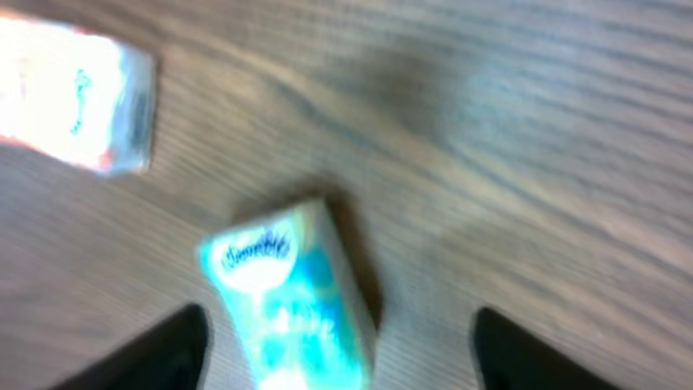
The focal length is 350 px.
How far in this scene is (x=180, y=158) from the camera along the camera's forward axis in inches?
6.29

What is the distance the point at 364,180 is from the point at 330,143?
0.02 meters

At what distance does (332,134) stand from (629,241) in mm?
121

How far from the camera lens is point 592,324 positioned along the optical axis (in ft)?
0.46

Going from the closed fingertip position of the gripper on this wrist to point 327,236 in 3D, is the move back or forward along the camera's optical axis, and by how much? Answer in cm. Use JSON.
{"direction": "forward", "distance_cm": 4.2}

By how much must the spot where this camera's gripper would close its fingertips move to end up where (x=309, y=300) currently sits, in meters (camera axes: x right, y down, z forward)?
(-0.012, 0.004, 0.034)

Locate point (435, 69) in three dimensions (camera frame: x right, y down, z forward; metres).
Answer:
(0.035, -0.046, 0.132)

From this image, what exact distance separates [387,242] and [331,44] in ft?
0.27

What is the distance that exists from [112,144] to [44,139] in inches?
0.94

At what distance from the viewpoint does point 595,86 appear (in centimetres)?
12.3

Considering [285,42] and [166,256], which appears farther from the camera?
[166,256]

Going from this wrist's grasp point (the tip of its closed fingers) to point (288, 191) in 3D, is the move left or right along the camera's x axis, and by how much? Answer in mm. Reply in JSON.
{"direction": "left", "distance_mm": 24}

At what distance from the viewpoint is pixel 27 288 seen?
7.69 inches

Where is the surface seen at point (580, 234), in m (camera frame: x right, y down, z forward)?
(0.092, 0.016, 0.135)

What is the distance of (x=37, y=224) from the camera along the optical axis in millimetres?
184

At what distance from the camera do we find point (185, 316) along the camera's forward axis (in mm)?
83

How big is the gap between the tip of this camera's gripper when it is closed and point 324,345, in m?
0.04

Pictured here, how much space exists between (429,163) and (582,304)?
0.276 feet

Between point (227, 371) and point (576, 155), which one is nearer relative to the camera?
point (576, 155)

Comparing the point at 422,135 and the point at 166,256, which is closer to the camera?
the point at 422,135

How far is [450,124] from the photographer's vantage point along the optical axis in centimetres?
13.5

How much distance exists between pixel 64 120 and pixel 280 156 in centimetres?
8.1

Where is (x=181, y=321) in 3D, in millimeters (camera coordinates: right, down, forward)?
(-37, 29, 80)

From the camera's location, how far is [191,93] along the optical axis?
152 millimetres

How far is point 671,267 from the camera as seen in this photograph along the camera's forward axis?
13.1cm
